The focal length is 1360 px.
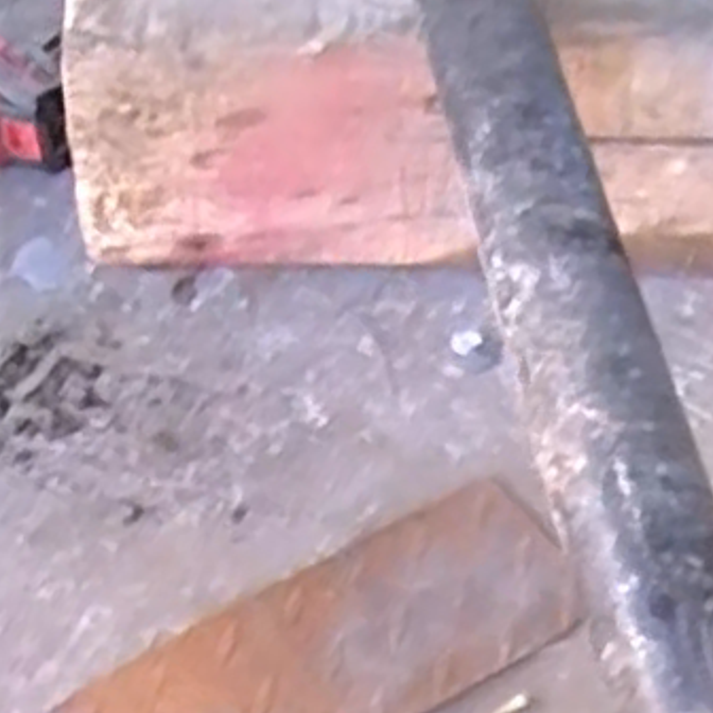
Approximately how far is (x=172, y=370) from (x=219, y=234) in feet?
0.335

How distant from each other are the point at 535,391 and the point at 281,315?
36.6 centimetres

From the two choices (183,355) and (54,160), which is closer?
(183,355)

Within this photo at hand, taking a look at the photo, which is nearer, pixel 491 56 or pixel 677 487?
pixel 677 487

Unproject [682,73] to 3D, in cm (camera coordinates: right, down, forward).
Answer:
(20.5, -17.8, 87.1)

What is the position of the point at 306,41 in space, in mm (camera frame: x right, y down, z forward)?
(-31, -195, 857)

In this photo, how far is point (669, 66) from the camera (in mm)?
870

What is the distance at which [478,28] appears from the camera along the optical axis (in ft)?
2.449

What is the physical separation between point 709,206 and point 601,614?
45.6 cm

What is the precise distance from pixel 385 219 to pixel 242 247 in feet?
0.337

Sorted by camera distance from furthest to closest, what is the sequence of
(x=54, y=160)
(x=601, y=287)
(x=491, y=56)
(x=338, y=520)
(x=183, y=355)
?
(x=54, y=160) → (x=183, y=355) → (x=338, y=520) → (x=491, y=56) → (x=601, y=287)

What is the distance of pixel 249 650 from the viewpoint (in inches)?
29.72

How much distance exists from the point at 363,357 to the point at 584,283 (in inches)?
12.31

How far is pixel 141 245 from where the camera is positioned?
957 mm

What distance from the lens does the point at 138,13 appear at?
874 millimetres

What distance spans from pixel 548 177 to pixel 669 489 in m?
0.183

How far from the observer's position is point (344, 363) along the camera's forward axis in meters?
0.921

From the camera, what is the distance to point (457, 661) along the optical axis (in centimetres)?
75.0

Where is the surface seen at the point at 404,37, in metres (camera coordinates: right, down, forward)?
(0.030, -0.198, 0.862)

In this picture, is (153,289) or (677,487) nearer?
(677,487)

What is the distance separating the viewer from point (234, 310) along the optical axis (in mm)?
965

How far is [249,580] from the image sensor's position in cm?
80.1

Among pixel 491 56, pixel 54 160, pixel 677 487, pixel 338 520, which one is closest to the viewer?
pixel 677 487
